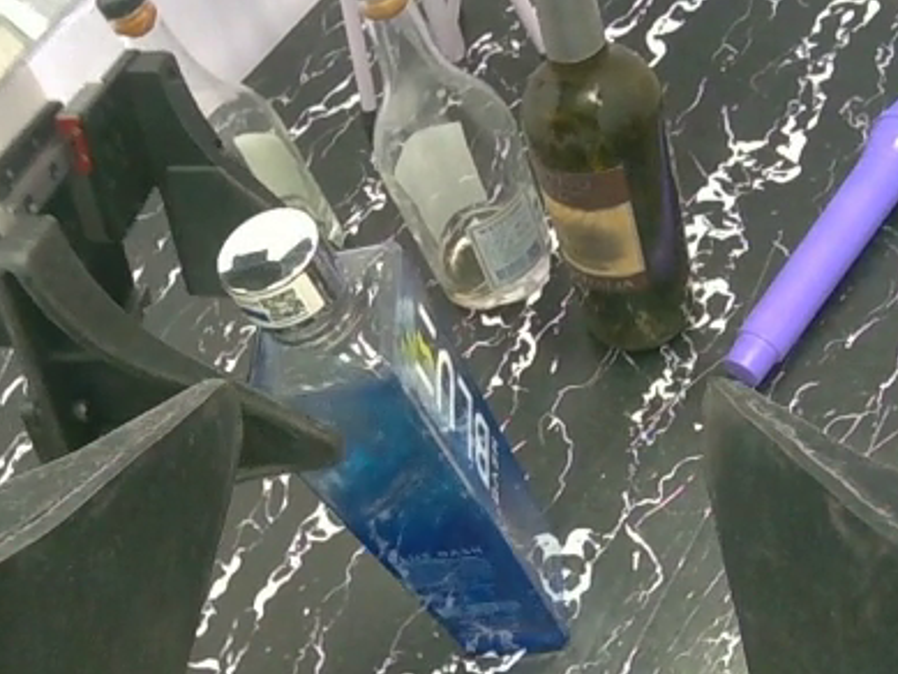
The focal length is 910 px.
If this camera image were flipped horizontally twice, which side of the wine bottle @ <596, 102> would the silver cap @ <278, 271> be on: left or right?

left

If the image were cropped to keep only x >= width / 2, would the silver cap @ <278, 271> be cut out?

yes

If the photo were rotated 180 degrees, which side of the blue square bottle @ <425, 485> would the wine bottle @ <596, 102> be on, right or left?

left

